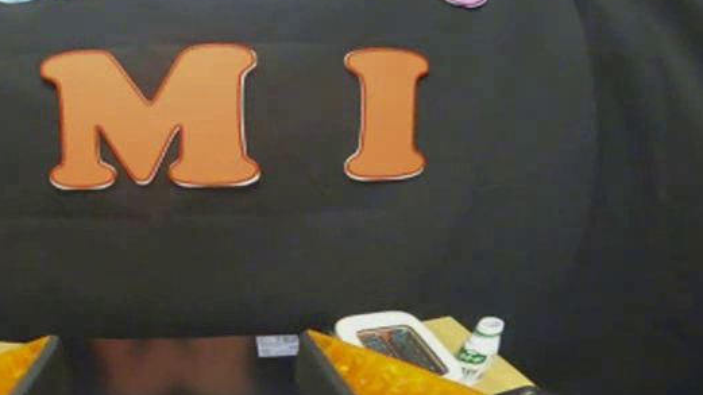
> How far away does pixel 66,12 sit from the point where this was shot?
23.0 in
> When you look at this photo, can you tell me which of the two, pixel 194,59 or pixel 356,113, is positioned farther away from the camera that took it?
pixel 356,113
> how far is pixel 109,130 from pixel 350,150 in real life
17.1 in
